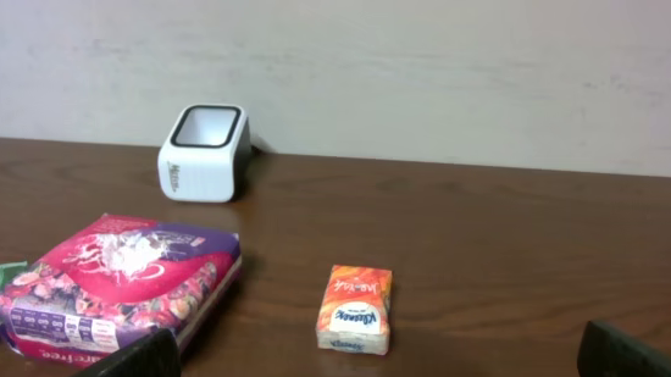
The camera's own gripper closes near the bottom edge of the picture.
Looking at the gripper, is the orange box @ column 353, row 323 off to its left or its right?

Hmm, left.

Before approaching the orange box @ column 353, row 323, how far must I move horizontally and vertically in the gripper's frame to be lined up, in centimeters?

You'd move 1.5 centimeters left and 11.8 centimeters down.

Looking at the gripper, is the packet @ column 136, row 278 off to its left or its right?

Hmm, left.

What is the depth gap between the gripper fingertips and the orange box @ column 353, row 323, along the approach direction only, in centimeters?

15.7 centimeters forward.

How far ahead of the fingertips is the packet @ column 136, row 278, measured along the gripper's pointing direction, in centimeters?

Approximately 16.0 centimeters.

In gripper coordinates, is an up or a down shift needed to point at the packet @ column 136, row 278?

Go down.

